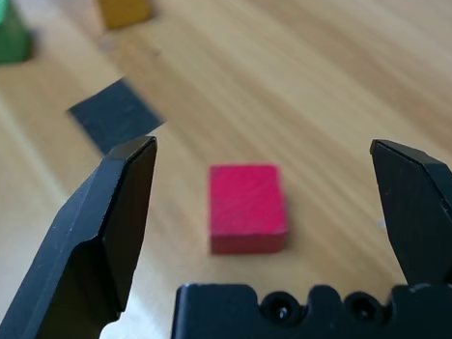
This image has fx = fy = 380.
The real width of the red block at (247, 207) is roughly 1.6 in.
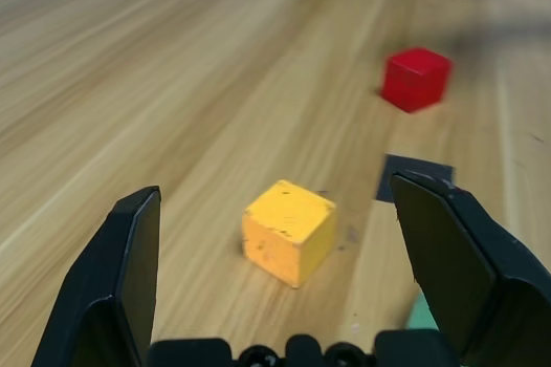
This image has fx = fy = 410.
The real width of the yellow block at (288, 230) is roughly 2.2 in.
